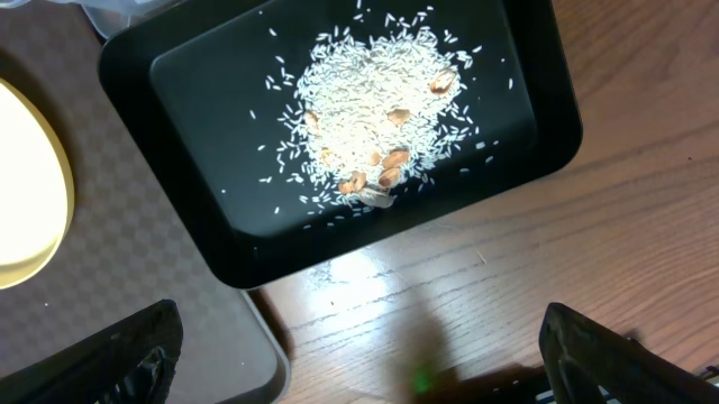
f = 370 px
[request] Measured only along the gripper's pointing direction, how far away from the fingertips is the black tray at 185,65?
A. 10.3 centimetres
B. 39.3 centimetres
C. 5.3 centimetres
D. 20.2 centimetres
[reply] D. 20.2 centimetres
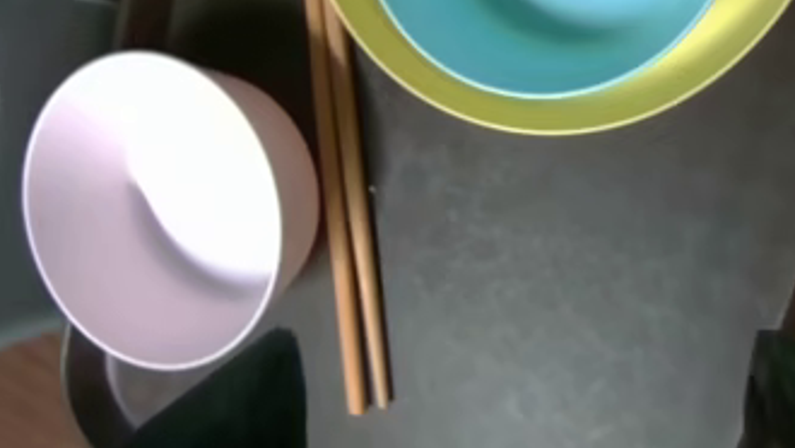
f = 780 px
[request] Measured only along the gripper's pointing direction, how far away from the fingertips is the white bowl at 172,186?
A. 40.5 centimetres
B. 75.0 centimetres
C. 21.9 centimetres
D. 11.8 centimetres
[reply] C. 21.9 centimetres
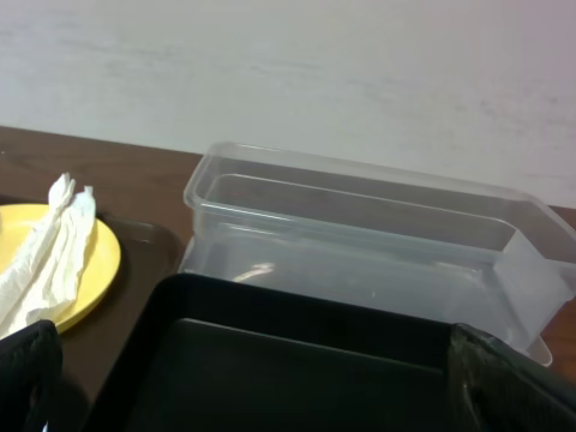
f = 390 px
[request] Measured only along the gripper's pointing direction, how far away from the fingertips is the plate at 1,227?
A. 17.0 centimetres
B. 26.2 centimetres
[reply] B. 26.2 centimetres
